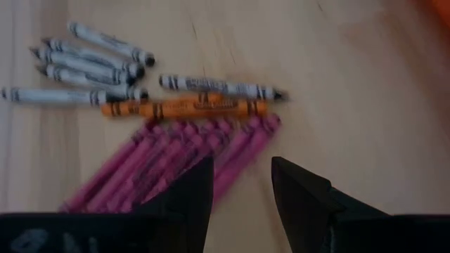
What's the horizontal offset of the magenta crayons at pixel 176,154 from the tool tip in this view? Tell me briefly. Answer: Something like 4.2 centimeters to the left.
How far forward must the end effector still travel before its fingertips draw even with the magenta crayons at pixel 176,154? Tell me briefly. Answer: 3.3 centimeters or so.
